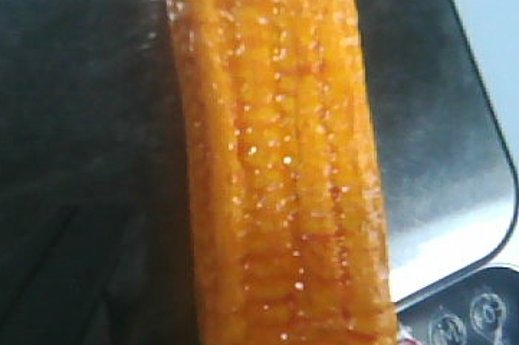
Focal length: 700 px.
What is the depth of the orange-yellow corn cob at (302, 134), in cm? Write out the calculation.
Actual size ≈ 3.8 cm
Edges: (188, 147), (371, 127)
Apparent size = √((371 − 188)² + (147 − 127)²) = 184 px
Depth = focal length × actual size / apparent size = 700 × 3.8 / 184 = 14.5 cm
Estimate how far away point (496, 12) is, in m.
0.253
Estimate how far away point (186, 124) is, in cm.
15.0
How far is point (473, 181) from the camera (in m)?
0.197
